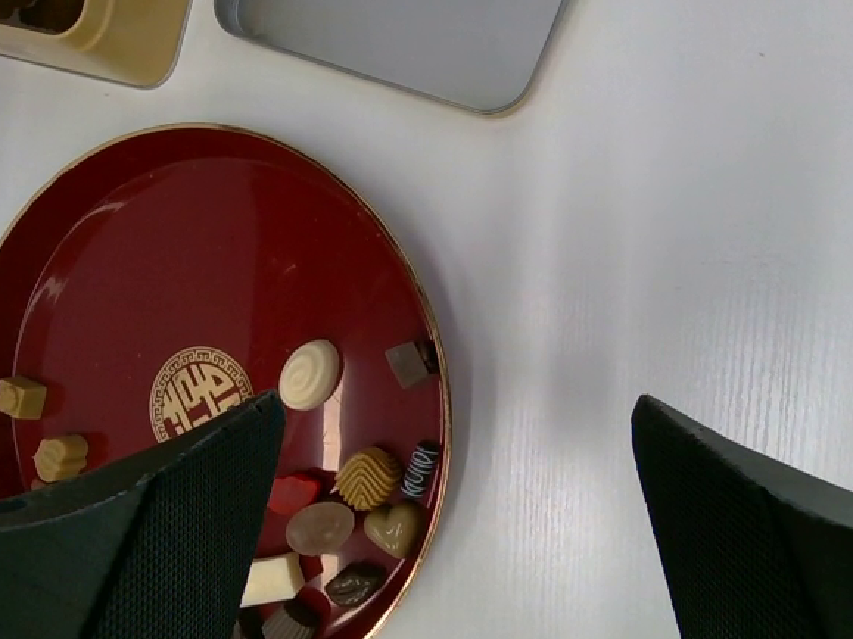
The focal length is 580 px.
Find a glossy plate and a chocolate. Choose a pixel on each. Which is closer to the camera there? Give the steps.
Glossy plate: at (167, 271), depth ~ 32.6 cm
Chocolate: at (361, 580), depth ~ 28.5 cm
Comparison: 28.5 < 32.6
Answer: chocolate
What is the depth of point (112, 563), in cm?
7.8
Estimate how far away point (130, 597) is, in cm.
8.2
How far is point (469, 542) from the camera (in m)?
0.285
